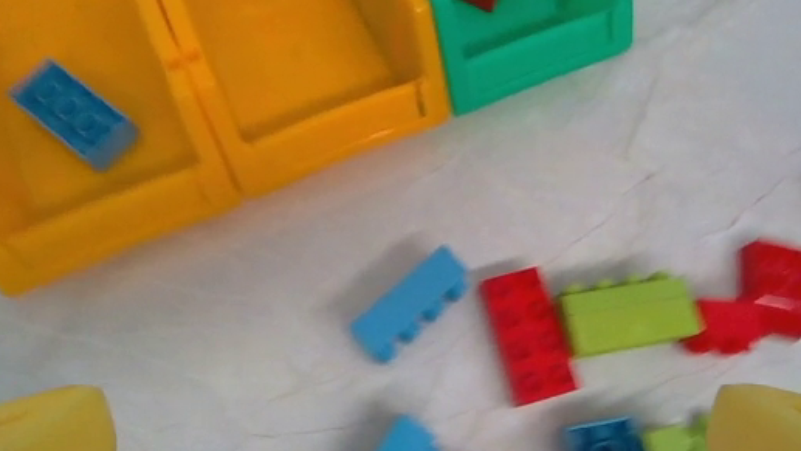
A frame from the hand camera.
Prompt: What is the distance that the fingertips are from the blue lego?
A. 0.67 m B. 3.18 m C. 1.46 m D. 0.31 m
Response: D

